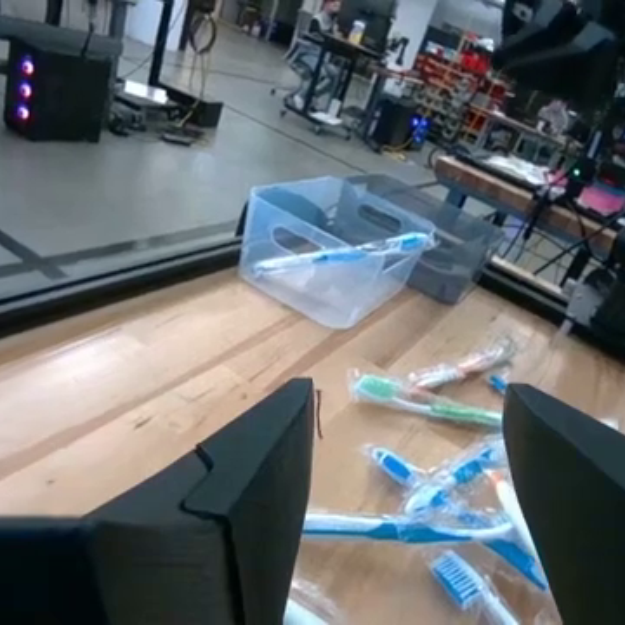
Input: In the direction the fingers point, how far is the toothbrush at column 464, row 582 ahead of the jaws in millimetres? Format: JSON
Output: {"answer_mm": 129}
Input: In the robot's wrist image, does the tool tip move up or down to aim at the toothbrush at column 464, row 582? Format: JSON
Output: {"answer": "down"}
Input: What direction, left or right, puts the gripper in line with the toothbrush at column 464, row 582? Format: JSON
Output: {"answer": "right"}
